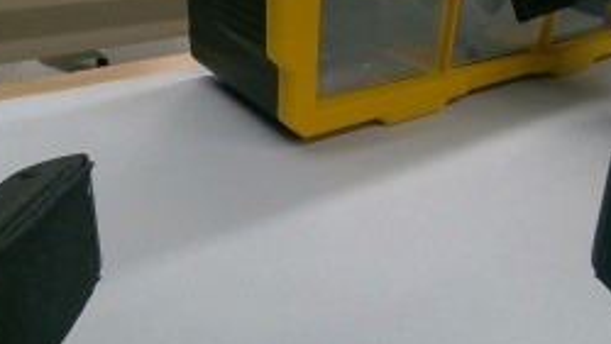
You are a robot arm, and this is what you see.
Q1. farther from camera: point x=521, y=235 than point x=113, y=279? True or false?
A1. True.

Q2. How far is point x=59, y=286 from me, looking through this camera (millimeters)? Leave out the unit.
A2. 80

Q3. Which of the two, point x=607, y=45 or point x=348, y=45, is further from the camera?
A3. point x=607, y=45

Q4. is the camera less than 660 mm away from point x=585, y=176
True or false?
A4. True.

Q5. Say the depth of point x=477, y=91. Report lengths in millimeters. Leave out the unit.
A5. 424

Q6. Estimate the distance that separates point x=585, y=176 and point x=477, y=91. Report lengths in millimeters. Leave out the unit.
A6. 133

